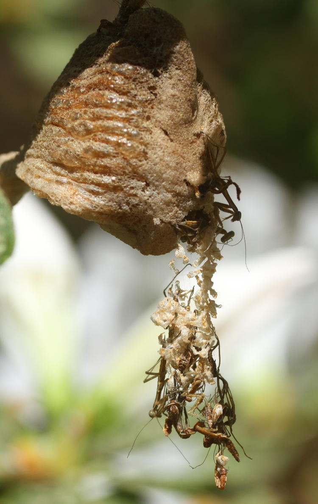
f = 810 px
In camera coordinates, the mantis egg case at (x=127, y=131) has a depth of 87 millimetres.
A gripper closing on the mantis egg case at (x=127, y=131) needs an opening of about 25 millimetres.
